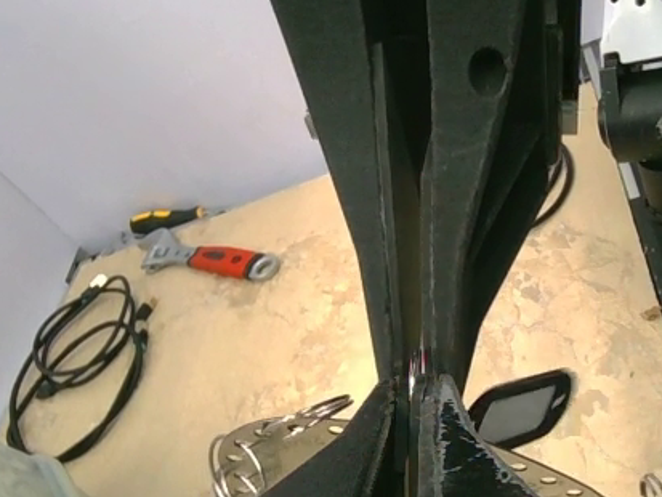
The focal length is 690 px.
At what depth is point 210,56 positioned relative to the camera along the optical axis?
0.814 meters

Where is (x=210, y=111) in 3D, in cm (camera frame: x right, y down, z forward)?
(-13.8, -16.3, 86.8)

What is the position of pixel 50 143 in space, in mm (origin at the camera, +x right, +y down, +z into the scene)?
(-341, -129, 934)

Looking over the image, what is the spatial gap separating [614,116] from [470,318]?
12.98 inches

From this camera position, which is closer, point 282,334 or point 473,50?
point 473,50

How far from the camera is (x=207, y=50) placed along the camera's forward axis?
2.659ft

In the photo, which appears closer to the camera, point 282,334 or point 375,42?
point 375,42

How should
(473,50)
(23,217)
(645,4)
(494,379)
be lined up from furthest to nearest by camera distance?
(23,217) → (494,379) → (645,4) → (473,50)

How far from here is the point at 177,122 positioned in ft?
2.906

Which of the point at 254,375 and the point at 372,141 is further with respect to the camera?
the point at 254,375

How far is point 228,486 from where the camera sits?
22.51 inches

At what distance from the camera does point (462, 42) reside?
130 mm

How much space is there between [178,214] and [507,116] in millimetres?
847

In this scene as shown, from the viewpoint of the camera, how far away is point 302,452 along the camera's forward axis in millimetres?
558

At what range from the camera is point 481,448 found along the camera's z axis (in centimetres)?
10.0

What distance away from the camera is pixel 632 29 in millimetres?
423

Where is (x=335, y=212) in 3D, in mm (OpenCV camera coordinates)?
(9, -39, 773)

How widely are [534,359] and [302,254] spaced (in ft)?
1.042

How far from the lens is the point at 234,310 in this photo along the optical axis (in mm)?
740

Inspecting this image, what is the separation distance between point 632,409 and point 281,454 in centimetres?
28.2

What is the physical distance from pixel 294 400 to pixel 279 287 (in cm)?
15.6

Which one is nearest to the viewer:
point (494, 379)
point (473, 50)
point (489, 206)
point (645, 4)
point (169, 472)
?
point (473, 50)

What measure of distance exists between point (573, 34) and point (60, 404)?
0.742 m
